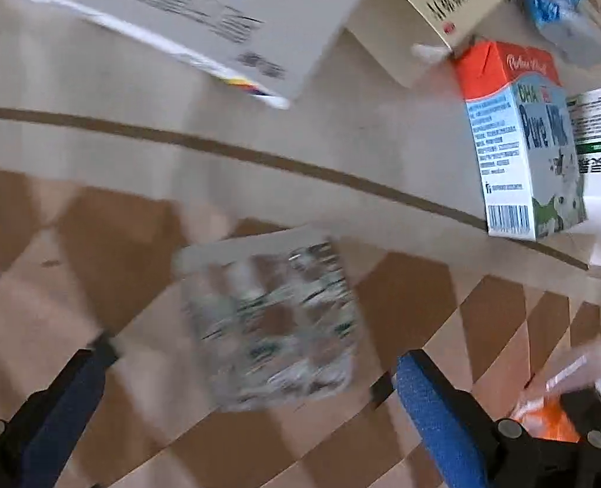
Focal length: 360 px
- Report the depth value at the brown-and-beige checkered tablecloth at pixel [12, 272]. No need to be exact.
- 14 cm
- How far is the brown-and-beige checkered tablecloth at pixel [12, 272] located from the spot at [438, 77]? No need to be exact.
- 30 cm
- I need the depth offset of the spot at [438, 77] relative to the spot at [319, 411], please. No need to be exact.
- 3 cm
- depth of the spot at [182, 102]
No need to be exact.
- 17 cm
